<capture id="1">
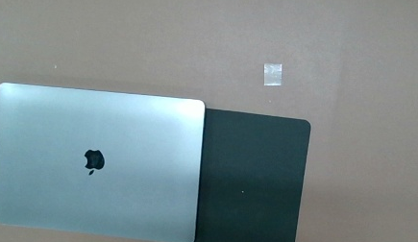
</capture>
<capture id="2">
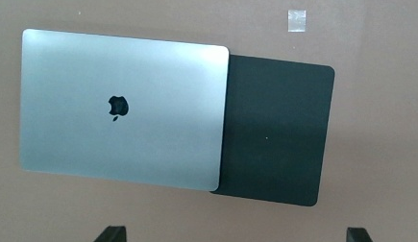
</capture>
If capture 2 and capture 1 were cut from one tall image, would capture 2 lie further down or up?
Down
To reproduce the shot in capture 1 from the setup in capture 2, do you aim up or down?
Up
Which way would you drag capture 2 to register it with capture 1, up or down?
Down
